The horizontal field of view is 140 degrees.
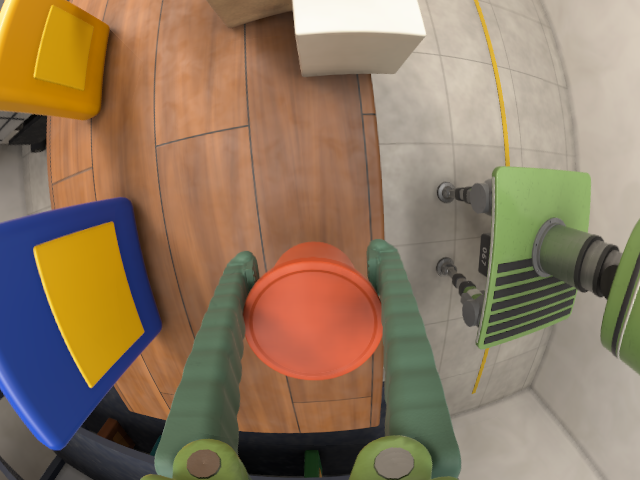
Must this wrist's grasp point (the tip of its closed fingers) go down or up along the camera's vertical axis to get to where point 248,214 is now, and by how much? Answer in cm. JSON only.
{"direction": "up", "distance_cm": 5.7}

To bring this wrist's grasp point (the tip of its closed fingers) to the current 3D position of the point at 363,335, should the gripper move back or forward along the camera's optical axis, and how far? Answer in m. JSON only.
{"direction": "back", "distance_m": 0.066}

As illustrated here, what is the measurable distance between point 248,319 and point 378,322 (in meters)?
0.085

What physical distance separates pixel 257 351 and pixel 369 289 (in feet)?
0.288

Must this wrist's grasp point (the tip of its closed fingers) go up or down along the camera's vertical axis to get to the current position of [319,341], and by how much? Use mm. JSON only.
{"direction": "down", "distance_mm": 43}

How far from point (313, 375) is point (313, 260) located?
89mm

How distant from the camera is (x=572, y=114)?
3.109 feet

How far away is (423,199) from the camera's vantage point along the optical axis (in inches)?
43.08

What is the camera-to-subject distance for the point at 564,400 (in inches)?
40.19

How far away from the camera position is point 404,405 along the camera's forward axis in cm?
6.4

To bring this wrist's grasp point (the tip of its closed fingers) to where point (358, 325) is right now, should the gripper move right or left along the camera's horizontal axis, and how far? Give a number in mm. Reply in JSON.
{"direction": "right", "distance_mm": 32}

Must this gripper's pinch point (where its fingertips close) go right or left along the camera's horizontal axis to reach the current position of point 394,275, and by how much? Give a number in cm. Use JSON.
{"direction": "right", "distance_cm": 5.4}

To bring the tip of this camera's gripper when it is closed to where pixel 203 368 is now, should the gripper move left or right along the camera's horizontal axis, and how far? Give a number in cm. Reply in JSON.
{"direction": "left", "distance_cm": 3.8}

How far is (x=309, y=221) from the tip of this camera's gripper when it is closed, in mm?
104

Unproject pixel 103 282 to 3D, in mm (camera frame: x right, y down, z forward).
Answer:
(-254, 50, 231)

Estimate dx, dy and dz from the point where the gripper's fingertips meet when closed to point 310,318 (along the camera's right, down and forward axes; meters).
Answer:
(0.000, 0.025, -0.070)

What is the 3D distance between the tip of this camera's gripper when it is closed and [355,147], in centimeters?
16.3

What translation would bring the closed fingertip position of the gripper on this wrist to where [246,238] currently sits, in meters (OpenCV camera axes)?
(-0.088, -0.027, 0.097)

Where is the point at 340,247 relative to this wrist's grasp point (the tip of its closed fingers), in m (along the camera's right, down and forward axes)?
(0.033, -0.016, 0.101)

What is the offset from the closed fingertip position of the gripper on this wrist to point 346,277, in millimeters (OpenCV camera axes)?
(22, -3, -78)
